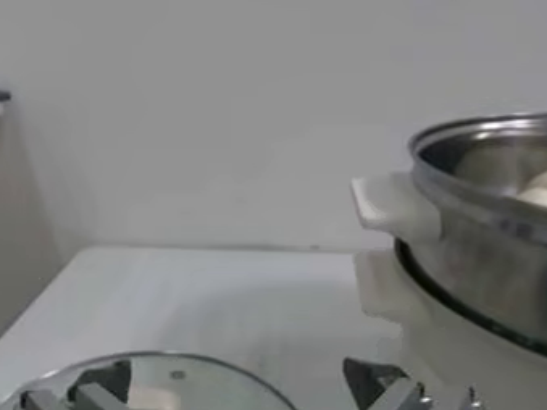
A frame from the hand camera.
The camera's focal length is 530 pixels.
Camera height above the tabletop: 30.9 cm.
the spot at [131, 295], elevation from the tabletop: 0.0 cm.
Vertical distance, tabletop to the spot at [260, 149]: 13.5 cm.
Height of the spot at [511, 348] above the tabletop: 14.7 cm.
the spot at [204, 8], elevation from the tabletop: 30.6 cm.
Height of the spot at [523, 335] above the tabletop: 15.5 cm.
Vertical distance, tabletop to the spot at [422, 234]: 18.3 cm.
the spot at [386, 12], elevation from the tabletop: 29.5 cm.
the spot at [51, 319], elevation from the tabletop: 0.0 cm.
